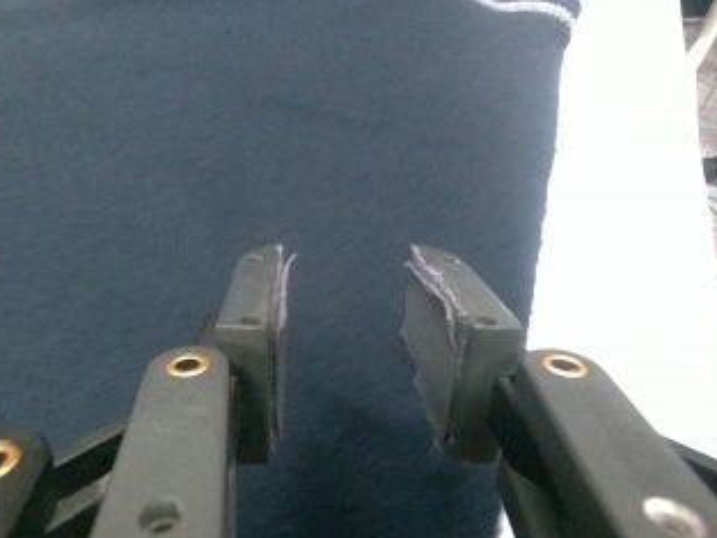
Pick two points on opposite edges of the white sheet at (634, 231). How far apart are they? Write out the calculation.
Physical span ≈ 5.9 cm
Endpoints: (541, 241), (712, 224)
Apparent span = √((712 − 541)² + (241 − 224)²) = 172 px
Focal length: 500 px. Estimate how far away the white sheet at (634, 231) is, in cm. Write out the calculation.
Depth = focal length × physical span / apparent span = 500 × 5.9 / 172 = 17.2 cm
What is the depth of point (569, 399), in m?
0.063
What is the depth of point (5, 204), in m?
0.187
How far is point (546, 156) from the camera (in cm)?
19.1
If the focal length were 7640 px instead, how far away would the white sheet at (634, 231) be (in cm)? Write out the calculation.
Depth = focal length × physical span / apparent span = 7640 × 5.9 / 172 = 262.1 cm
